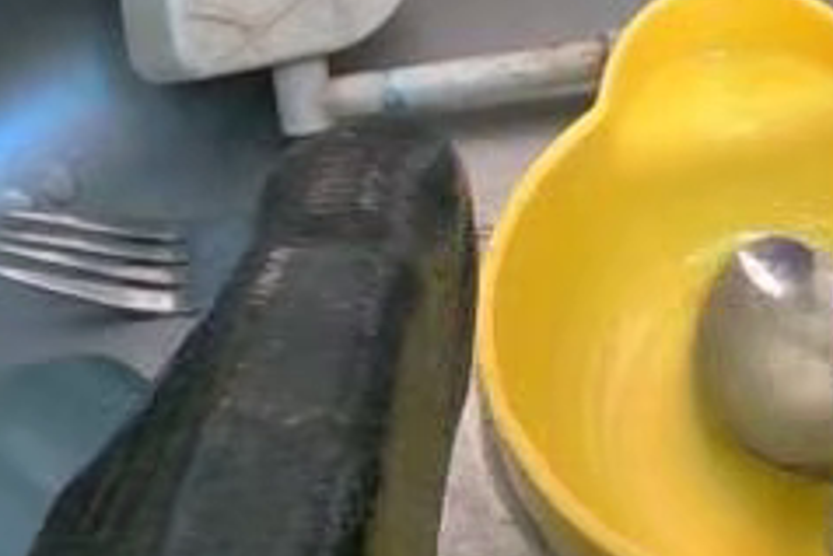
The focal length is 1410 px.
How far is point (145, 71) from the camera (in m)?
0.307
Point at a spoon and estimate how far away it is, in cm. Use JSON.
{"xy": [792, 365], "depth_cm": 24.3}
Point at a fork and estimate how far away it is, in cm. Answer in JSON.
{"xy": [99, 260], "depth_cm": 29.5}
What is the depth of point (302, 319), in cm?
7.3
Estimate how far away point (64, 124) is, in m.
0.308
